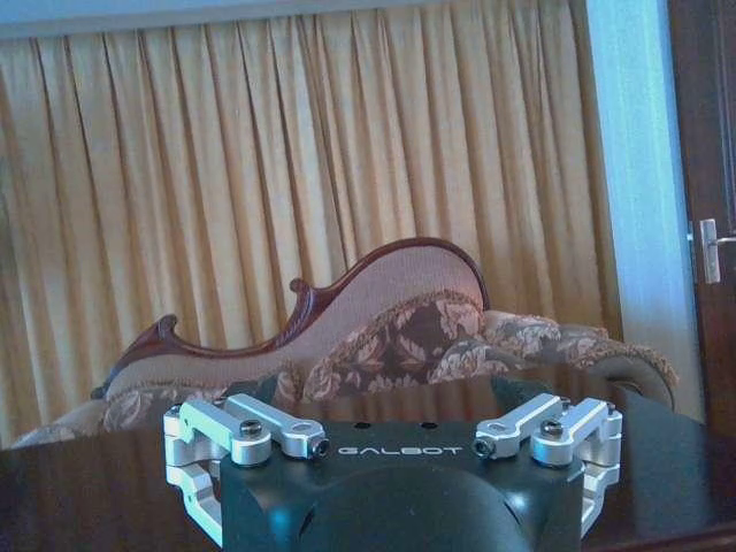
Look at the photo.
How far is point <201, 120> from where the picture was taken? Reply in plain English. Around 2.4 meters.
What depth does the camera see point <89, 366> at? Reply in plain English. That's 2.4 meters.
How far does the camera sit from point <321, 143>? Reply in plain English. I'd estimate 2.4 meters.
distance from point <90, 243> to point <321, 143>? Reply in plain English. It's about 1.3 meters.
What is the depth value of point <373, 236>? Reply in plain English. The depth is 2.5 meters.
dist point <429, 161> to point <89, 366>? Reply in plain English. That's roughly 2.2 meters.
